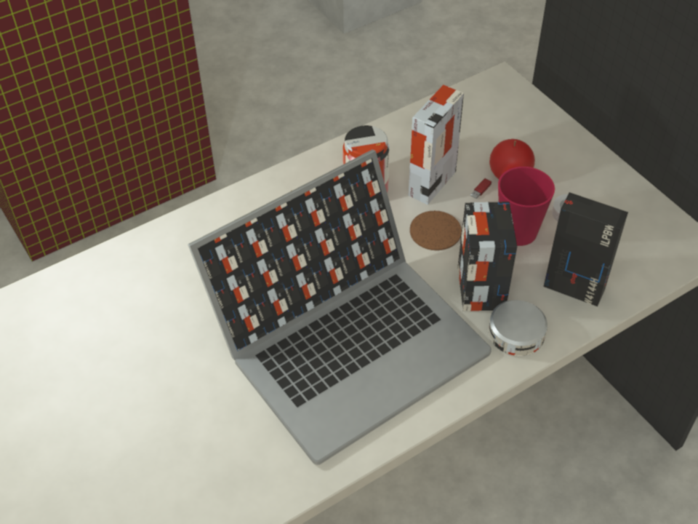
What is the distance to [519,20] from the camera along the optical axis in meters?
3.17

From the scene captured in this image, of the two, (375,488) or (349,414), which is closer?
(349,414)

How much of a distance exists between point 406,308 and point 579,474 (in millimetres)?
837

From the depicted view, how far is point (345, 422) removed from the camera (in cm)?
139.6

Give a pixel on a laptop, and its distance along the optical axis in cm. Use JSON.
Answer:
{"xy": [331, 309], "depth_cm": 152.4}

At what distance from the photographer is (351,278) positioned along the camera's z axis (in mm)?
1538

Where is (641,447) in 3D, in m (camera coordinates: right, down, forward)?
(0.642, 0.407, 2.182)

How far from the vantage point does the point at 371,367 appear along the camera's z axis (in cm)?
145.6

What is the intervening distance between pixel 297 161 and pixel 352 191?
28.4 cm

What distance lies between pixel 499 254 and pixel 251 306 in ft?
1.20

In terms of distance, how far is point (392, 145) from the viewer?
177.6cm

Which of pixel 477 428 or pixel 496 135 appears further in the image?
pixel 477 428

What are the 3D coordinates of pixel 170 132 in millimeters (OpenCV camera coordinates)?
(-451, -326, 2515)

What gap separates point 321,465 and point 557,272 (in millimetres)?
471

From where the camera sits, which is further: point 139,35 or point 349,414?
point 139,35

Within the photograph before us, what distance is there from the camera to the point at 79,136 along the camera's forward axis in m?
2.36

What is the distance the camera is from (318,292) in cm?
151.3

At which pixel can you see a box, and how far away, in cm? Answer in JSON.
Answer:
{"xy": [486, 255], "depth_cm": 143.3}

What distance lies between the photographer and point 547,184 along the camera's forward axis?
5.173 feet
